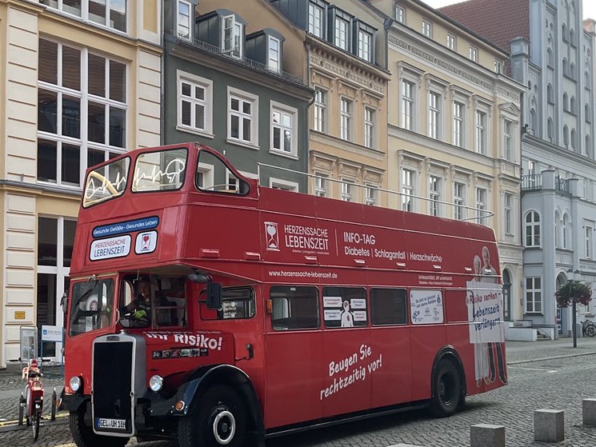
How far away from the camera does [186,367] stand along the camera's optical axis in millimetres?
9204

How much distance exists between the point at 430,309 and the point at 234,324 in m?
4.97

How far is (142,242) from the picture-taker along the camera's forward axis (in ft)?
31.1

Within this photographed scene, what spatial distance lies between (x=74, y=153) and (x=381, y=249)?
41.6ft

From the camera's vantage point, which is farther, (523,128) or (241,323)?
(523,128)

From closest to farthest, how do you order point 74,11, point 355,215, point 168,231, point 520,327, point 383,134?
1. point 168,231
2. point 355,215
3. point 74,11
4. point 383,134
5. point 520,327

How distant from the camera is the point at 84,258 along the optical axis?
1018 centimetres

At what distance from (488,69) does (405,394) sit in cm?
3420

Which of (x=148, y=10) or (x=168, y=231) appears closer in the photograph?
(x=168, y=231)

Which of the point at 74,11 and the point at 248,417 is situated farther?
the point at 74,11

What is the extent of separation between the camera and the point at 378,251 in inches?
494

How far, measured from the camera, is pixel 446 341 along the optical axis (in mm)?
13975

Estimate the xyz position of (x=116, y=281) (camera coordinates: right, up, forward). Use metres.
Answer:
(-2.24, -0.71, 9.51)

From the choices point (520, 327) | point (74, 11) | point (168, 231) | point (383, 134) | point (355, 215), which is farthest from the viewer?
point (520, 327)

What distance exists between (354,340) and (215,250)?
10.3 feet

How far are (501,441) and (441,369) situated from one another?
4345 millimetres

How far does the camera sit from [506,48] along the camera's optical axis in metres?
51.1

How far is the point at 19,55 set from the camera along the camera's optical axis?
20.8 meters

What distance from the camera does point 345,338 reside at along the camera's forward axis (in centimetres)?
1152

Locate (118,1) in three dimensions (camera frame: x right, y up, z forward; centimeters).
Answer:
(-543, 671, 2386)

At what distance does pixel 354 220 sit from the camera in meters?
12.1

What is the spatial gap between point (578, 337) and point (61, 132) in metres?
35.0

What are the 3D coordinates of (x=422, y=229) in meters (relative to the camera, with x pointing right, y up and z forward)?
(2.19, -0.11, 13.86)
